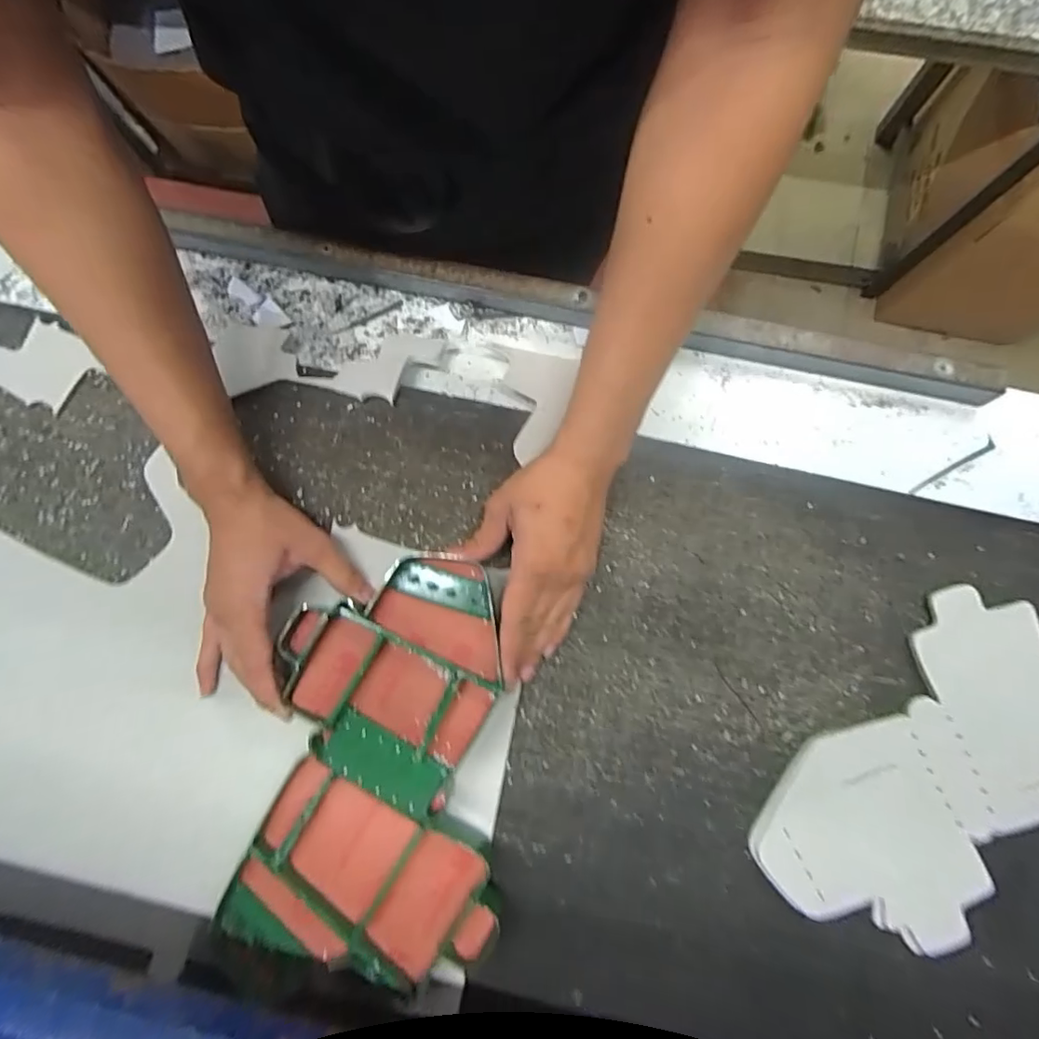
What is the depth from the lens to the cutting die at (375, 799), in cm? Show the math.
Edges: (438, 553), (345, 969)
Physical span parallel to the image plane ≈ 29.1 cm
Apparent span = √((438 - 345)² + (969 - 553)²) = 426 px
Focal length ≈ 550 px
Distance = focal length · physical span / apparent span = 550 · 29.1 / 426 = 37.6 cm
